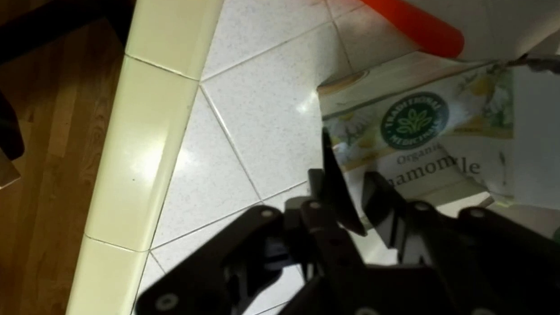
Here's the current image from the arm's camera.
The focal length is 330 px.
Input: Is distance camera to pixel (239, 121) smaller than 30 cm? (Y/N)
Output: Y
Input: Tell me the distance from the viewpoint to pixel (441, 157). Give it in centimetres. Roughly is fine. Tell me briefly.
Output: 16 cm or so.
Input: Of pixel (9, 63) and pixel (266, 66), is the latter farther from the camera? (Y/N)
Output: N
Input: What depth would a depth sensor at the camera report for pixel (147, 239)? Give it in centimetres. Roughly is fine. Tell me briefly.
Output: About 29 cm from the camera.
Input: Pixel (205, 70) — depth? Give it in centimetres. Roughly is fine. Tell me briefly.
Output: Around 25 cm.
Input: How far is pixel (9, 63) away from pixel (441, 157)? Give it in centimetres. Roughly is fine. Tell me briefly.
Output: roughly 137 cm
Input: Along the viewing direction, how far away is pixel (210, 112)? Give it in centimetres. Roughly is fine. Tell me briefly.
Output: It's 26 cm away.
